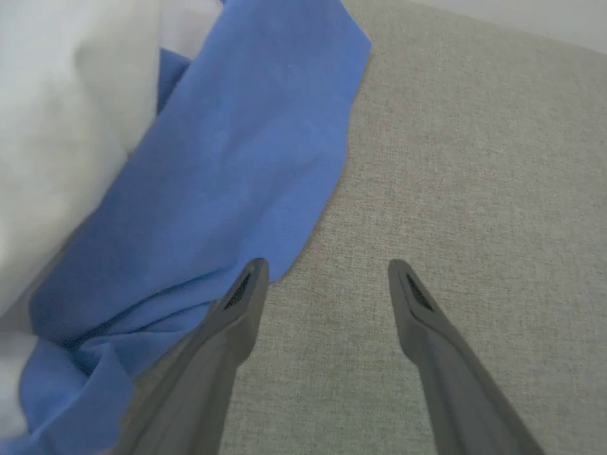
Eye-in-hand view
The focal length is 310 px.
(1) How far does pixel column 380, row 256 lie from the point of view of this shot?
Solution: Roughly 16.0 cm.
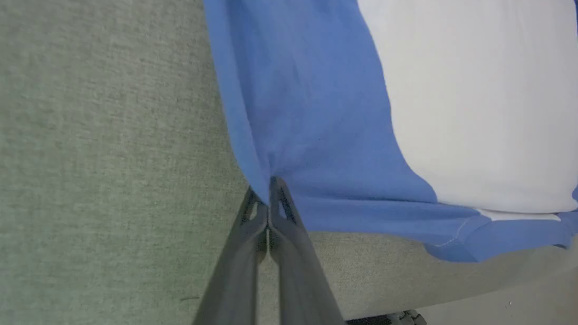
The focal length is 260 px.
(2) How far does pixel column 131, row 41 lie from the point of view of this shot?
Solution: Roughly 9.3 cm.
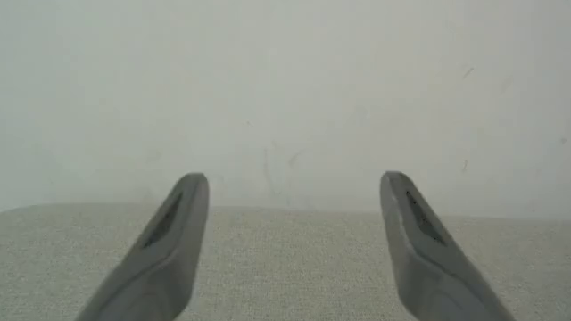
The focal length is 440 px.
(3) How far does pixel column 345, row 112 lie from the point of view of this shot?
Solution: Roughly 53.5 cm.
